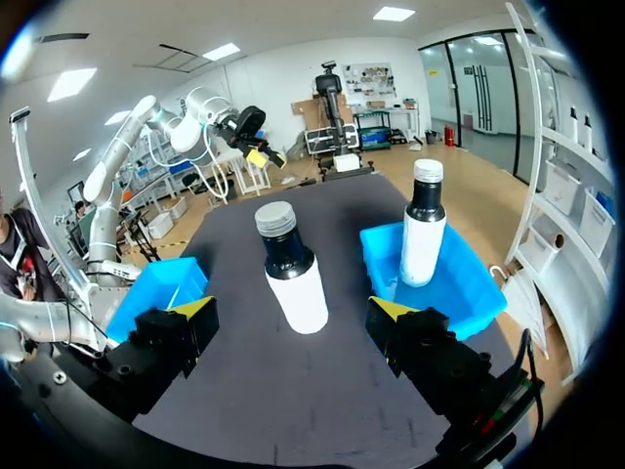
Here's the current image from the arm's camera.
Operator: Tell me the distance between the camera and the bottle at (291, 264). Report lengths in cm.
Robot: approximately 22 centimeters
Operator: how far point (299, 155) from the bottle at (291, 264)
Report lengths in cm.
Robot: approximately 403 centimeters
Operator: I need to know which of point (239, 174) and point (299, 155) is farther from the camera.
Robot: point (299, 155)
